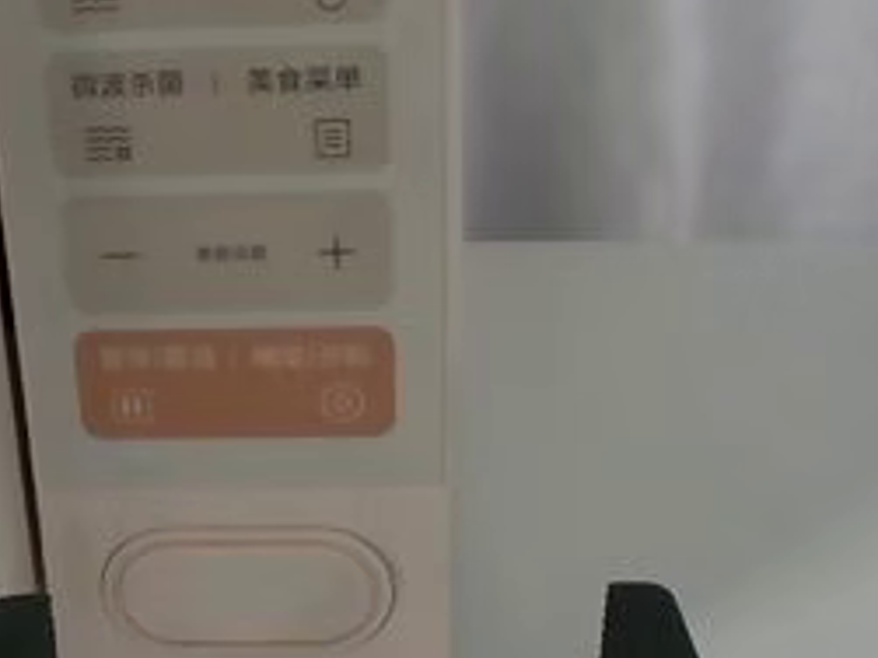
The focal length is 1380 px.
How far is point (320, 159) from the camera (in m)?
0.239
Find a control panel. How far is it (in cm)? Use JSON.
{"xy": [197, 29], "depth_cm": 23.1}
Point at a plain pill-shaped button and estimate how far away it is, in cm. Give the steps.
Pixel: (253, 586)
Opposite edges: (106, 588), (393, 588)
Apparent span = 393 - 106 = 287 px
True span ≈ 5.7 cm
Distance from the camera = focal length · true span / apparent span = 1380 · 5.7 / 287 = 27.4 cm
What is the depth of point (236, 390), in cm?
25.6
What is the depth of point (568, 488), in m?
0.372
